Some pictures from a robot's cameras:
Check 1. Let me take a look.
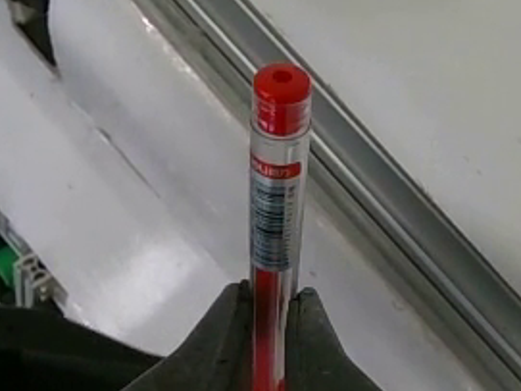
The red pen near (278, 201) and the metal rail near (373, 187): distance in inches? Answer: 9.6 inches
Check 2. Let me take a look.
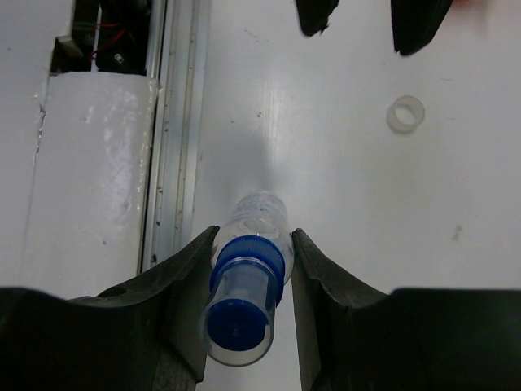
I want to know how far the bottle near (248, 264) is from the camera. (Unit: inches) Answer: 3.6 inches
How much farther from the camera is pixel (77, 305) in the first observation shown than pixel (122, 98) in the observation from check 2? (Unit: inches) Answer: 16.3 inches
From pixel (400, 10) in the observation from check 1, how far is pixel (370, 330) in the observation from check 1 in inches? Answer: 7.5 inches
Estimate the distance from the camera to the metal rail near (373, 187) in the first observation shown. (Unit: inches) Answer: 14.1 inches
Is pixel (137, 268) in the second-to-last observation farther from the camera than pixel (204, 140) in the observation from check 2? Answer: yes
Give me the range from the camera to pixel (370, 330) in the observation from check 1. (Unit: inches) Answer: 16.1 inches
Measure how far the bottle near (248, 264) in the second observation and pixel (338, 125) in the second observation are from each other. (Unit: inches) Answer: 16.4 inches
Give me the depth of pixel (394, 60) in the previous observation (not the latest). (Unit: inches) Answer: 11.8 inches
